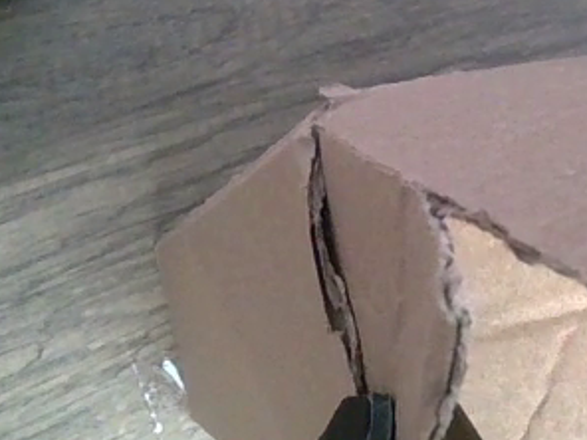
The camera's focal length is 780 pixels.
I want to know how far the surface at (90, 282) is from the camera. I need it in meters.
0.268 m.
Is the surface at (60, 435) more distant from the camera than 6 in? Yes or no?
Yes.
